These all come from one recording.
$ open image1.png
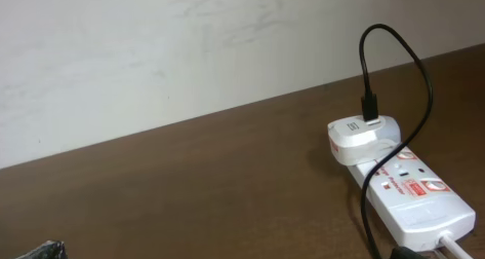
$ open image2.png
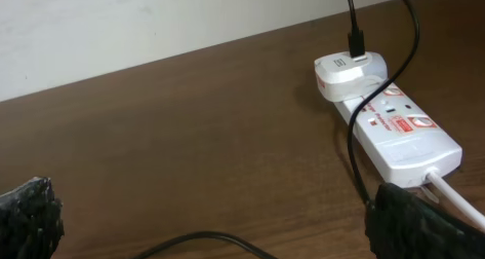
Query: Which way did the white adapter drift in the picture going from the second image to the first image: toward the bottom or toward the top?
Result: toward the bottom
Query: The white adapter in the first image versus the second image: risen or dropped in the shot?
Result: dropped
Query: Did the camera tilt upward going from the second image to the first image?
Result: yes
